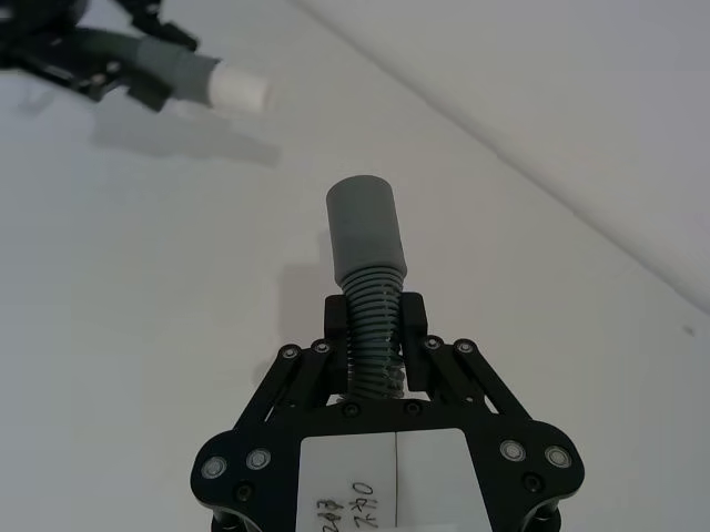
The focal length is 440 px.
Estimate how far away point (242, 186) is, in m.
0.296
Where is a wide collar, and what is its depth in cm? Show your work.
Position in the image: (366, 227)
Opposite edges: (330, 232), (397, 224)
Size in pixels = √((397 - 330)² + (232 - 224)²) = 67 px
True size ≈ 2.7 cm
Distance = focal length · true size / size in pixels = 440 · 2.7 / 67 = 17.7 cm
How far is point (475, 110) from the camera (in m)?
0.359
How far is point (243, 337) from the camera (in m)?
0.241
